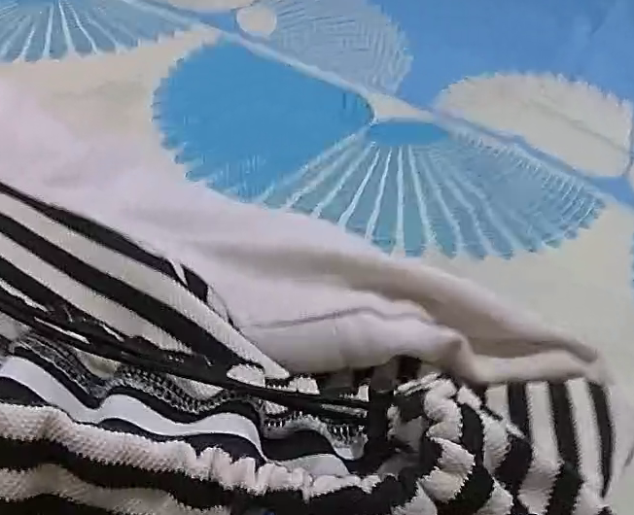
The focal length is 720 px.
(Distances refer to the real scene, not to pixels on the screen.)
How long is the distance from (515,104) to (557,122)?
32mm

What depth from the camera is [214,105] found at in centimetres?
41.9

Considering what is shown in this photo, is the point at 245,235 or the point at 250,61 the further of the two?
the point at 250,61

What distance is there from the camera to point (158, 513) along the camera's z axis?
157 millimetres

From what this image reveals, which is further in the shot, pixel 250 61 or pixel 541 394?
pixel 250 61

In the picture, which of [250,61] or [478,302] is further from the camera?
[250,61]

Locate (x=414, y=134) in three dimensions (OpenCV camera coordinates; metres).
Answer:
(0.057, -0.073, 0.428)

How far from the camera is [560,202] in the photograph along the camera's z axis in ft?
1.314

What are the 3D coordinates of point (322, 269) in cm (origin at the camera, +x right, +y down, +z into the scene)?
(0.2, 0.4, 27.3)

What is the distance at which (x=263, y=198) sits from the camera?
355mm

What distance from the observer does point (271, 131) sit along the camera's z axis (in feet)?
1.327

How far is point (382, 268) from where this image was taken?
0.274m

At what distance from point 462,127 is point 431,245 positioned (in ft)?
0.429

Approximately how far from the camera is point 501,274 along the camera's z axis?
0.339 m

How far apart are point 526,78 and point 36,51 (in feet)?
1.148

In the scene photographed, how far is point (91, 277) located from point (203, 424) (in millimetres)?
64

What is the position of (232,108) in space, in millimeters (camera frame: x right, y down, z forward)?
(-49, -87, 418)

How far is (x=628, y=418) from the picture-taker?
0.884 ft

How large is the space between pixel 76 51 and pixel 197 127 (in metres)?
0.121

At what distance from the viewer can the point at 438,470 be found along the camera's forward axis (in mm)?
157

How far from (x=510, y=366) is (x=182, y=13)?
371 millimetres
